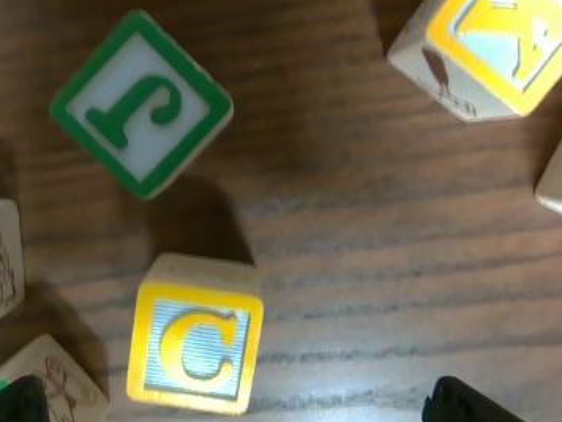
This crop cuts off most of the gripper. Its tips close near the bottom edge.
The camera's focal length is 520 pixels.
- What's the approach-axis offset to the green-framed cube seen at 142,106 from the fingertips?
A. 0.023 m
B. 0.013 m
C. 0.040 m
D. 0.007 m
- C
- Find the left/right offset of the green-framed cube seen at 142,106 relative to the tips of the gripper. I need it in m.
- 0.019 m to the left
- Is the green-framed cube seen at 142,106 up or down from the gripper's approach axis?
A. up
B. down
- A
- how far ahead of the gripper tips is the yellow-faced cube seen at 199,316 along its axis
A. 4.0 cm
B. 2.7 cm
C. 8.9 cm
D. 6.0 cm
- B
